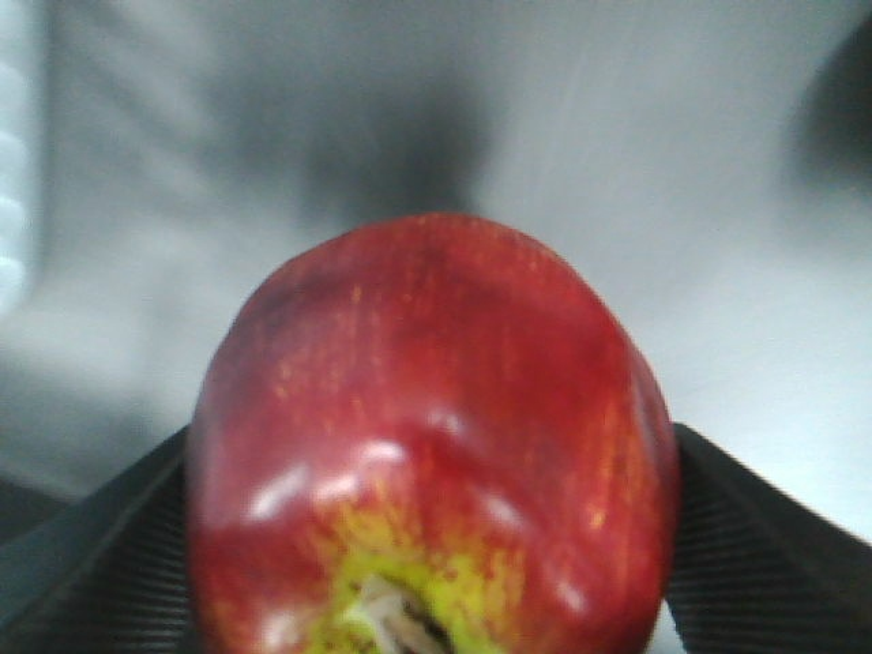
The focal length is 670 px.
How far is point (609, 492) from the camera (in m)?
0.082
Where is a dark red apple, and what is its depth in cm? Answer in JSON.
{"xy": [433, 466], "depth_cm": 7.6}
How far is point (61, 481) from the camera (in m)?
0.245
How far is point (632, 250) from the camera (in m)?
0.207
